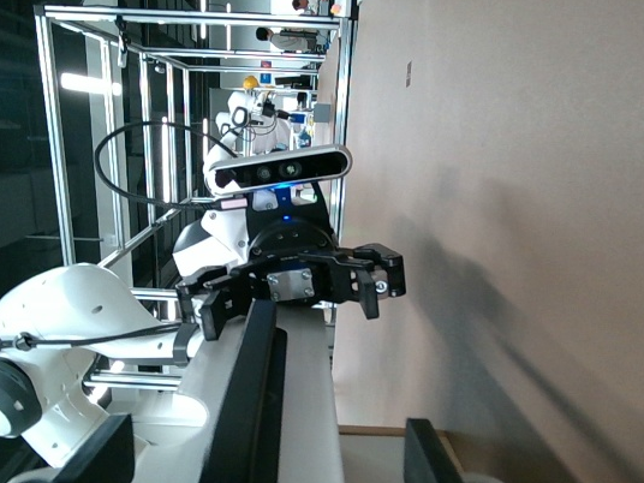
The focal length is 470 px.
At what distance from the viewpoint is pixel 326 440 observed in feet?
0.661

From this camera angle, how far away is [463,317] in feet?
1.217

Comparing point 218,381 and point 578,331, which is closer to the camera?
point 578,331

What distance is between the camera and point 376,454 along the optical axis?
356 millimetres

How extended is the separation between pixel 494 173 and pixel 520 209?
49 millimetres

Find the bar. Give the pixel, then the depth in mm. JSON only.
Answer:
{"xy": [245, 436], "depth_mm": 153}

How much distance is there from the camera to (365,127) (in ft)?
3.084

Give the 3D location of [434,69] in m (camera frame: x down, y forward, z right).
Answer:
(-0.177, 0.487, 0.115)

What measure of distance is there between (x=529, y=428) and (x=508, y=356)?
45mm

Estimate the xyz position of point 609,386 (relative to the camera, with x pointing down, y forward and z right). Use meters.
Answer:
(0.062, 0.199, 0.122)

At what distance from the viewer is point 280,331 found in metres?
0.252

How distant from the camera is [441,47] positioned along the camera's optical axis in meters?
0.467

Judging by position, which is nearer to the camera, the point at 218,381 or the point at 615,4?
the point at 615,4

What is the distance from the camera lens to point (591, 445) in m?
0.207

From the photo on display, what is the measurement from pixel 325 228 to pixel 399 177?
0.924ft

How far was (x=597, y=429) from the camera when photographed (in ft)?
0.668

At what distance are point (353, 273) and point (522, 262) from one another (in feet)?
0.346

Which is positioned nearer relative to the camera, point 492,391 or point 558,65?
point 558,65
